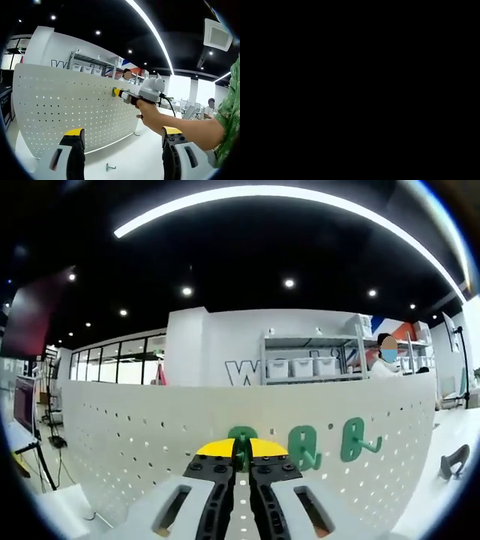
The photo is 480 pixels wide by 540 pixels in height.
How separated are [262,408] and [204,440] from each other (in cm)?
5.7

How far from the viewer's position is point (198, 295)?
2896 mm

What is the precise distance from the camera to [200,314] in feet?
8.43

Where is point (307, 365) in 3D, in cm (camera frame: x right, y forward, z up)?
(84.7, 194.0, 0.0)

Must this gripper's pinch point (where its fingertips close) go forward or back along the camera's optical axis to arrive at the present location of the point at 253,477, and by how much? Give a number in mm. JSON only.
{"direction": "back", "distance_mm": 62}

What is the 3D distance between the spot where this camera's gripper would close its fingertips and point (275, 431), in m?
0.02

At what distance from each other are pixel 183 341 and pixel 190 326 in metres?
0.28

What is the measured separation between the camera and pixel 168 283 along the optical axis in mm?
2469

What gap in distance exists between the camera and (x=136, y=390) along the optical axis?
140 mm

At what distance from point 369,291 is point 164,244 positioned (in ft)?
12.38

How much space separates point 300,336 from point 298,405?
208.1 cm

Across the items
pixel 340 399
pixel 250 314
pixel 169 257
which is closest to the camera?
pixel 340 399

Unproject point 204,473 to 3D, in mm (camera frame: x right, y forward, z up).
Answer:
(-20, 66, -55)

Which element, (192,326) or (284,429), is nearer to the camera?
(284,429)

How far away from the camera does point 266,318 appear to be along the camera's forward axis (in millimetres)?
2723

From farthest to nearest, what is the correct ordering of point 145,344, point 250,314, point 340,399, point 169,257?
point 145,344
point 250,314
point 169,257
point 340,399

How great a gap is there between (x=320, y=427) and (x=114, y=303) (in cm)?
427.8

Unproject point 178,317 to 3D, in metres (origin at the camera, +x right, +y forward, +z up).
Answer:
(-1.165, 2.615, 0.869)

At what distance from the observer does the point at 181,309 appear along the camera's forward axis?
3.08 metres

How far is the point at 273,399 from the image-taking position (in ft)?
0.41

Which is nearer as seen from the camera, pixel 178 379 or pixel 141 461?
pixel 141 461

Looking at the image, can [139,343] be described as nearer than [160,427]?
No

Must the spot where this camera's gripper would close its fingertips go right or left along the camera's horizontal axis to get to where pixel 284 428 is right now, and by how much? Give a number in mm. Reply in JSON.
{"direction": "right", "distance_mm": 23}

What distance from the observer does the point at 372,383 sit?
115mm

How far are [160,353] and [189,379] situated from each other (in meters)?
1.47

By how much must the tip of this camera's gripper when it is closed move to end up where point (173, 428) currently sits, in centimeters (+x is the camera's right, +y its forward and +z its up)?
(-7.6, 0.2, -0.3)

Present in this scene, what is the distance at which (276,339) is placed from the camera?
2076mm
